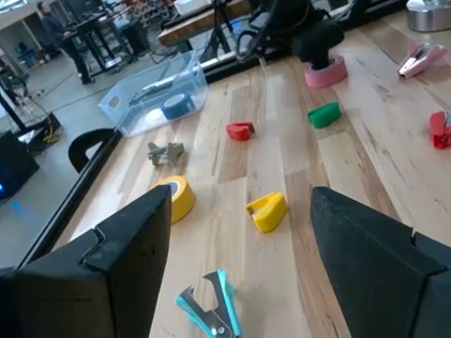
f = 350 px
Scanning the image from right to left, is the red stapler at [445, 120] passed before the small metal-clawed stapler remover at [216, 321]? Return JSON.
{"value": "yes"}
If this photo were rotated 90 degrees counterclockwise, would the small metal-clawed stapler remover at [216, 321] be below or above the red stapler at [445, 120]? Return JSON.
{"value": "below"}
